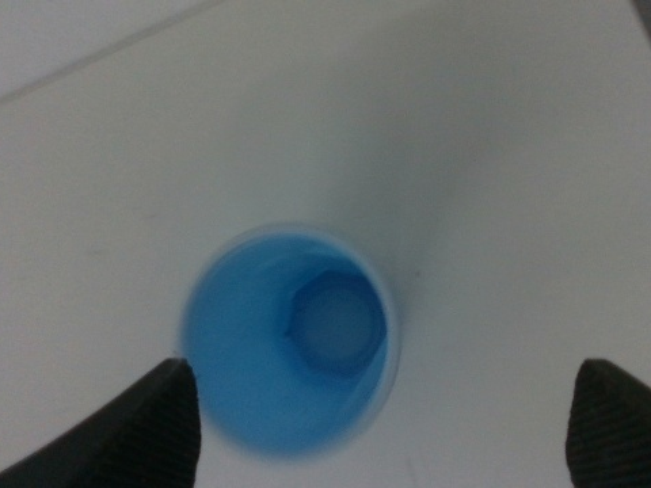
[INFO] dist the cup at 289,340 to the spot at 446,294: 6.8 cm
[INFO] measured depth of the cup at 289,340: 25.6 cm
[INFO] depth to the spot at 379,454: 24.6 cm
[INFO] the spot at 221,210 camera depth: 27.0 cm
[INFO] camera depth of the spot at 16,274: 29.2 cm
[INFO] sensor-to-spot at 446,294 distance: 24.4 cm
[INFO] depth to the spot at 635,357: 22.6 cm
